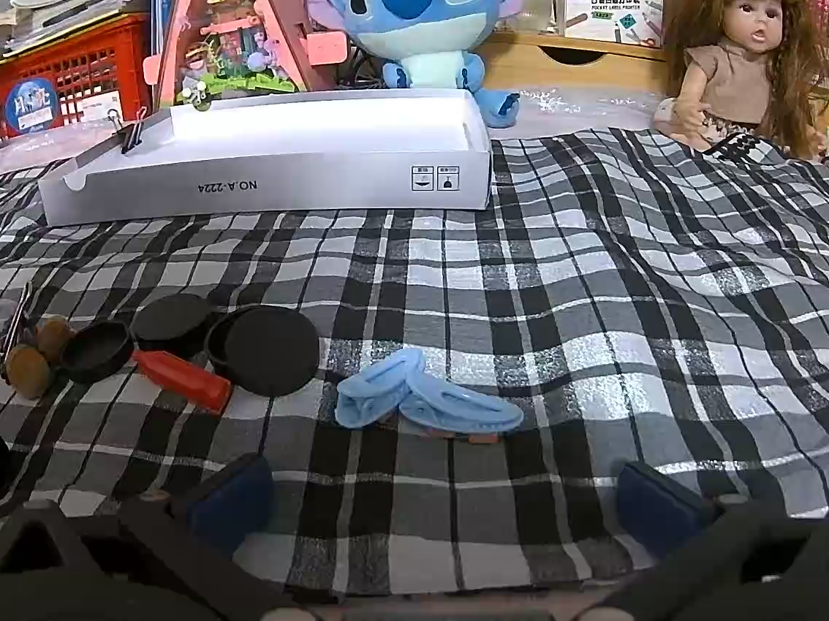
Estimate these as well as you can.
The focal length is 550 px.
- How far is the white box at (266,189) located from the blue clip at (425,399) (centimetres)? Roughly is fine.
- Approx. 18 centimetres
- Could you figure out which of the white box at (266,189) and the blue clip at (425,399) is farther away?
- The white box
